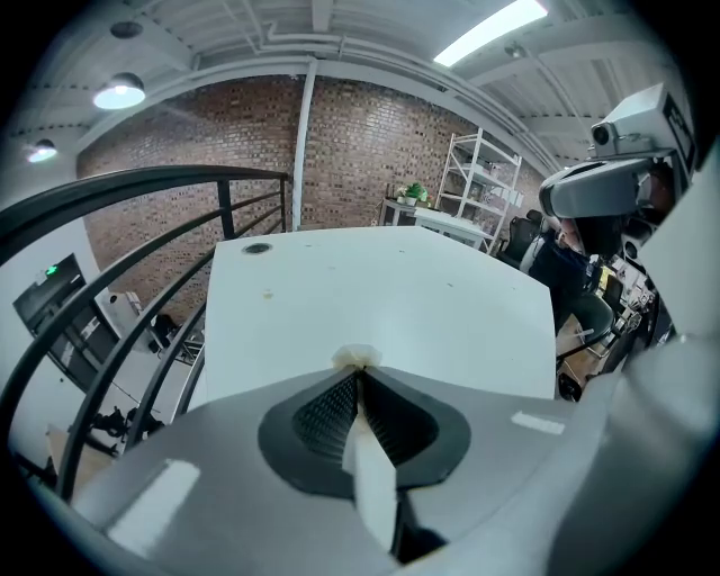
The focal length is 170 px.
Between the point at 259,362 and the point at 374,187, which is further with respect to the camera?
the point at 374,187

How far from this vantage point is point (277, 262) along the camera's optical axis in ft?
0.95

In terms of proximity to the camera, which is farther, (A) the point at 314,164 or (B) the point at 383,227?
(A) the point at 314,164

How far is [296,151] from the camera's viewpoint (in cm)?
179.4

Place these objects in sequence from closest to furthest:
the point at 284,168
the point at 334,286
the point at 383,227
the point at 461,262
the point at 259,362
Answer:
1. the point at 259,362
2. the point at 334,286
3. the point at 461,262
4. the point at 383,227
5. the point at 284,168

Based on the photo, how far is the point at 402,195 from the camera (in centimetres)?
201.8

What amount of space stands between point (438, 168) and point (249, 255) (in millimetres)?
3027

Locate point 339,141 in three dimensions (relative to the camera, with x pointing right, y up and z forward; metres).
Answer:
(-0.322, 1.951, 1.903)

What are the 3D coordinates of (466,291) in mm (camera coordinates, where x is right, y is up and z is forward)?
(194, -14, 292)

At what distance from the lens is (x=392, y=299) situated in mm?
240

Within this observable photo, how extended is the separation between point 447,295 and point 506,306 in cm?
13.2

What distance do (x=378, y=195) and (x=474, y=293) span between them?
2.54 m

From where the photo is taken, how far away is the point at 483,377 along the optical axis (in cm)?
14.3

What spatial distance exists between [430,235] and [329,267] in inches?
19.94

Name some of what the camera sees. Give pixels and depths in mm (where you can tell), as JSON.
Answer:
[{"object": "tissue", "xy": [358, 357]}, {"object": "table", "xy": [371, 293], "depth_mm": 249}]

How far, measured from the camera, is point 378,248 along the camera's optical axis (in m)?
0.42

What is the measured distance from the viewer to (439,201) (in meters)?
2.52

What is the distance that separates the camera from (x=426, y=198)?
83.65 inches
